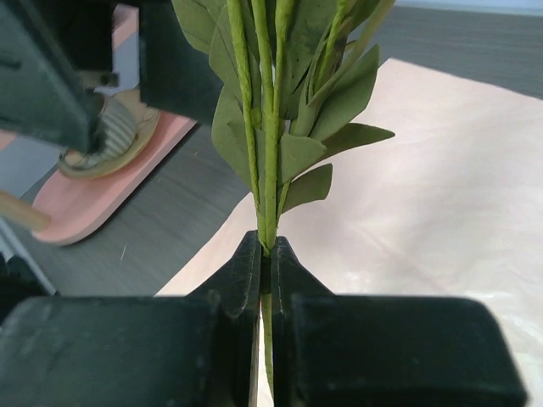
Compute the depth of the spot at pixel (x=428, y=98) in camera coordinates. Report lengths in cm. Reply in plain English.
The spot at pixel (x=428, y=98) lies at roughly 44.5 cm from the camera.
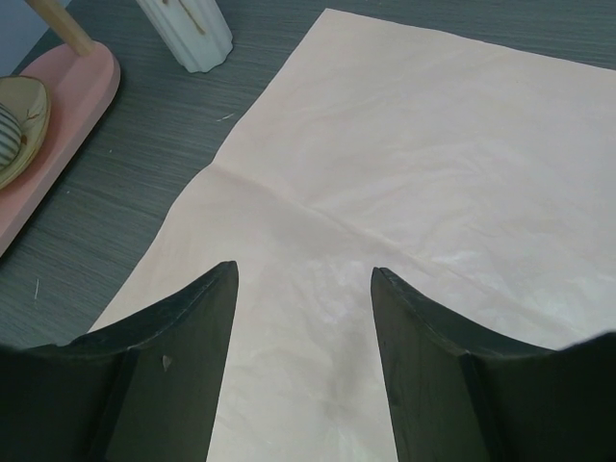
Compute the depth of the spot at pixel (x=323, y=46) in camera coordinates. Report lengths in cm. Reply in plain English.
The spot at pixel (x=323, y=46) lies at roughly 46.8 cm from the camera.
